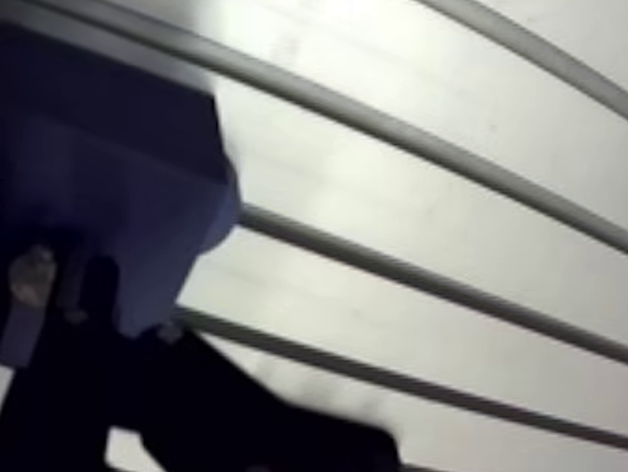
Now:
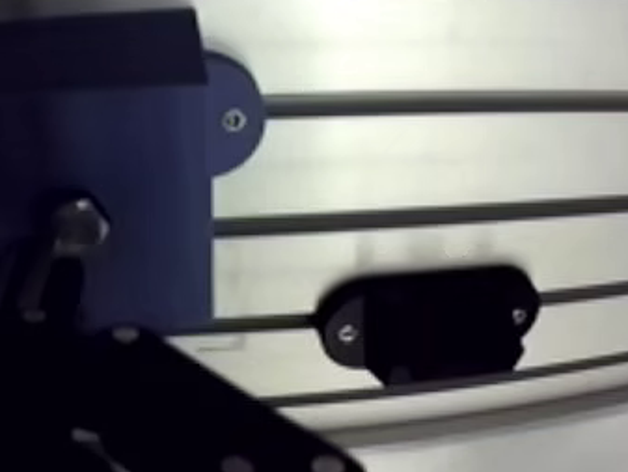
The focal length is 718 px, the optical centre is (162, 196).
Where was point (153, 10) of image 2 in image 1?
[176, 82]
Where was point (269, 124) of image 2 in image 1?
[235, 230]
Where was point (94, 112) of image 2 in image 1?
[106, 168]
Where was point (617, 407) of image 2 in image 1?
out of view
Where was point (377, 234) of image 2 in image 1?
[282, 361]
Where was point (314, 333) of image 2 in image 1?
hidden
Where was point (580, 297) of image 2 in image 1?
out of view
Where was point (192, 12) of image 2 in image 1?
[213, 101]
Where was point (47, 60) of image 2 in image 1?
[73, 94]
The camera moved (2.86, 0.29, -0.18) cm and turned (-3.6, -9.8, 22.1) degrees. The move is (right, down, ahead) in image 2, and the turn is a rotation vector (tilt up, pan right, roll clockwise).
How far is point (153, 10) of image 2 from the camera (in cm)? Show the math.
In image 1: (176, 82)
Lens distortion: small
With the camera's turn undone = (176, 82) rotated by (3.6, 9.8, -22.1) degrees = (244, 14)
Parallax in x = 244 - 153 = 91 px
Pixels from centre = 244 - 162 = 82 px
Depth = (focal length * move right - pixels from centre * move ahead) / parallax = (718 * 2.86 - 82 * (-0.18)) / 91 = (2053.48 - (-14.76)) / 91 = 2068.24 / 91 = 22.7 cm
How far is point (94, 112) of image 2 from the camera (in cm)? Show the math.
In image 1: (106, 168)
Lens distortion: small
With the camera's turn undone = (106, 168) rotated by (3.6, 9.8, -22.1) degrees = (211, 123)
Parallax in x = 211 - 94 = 117 px
Pixels from centre = 211 - 162 = 49 px
Depth = (focal length * move right - pixels from centre * move ahead) / parallax = (718 * 2.86 - 49 * (-0.18)) / 117 = (2053.48 - (-8.82)) / 117 = 2062.3 / 117 = 17.6 cm
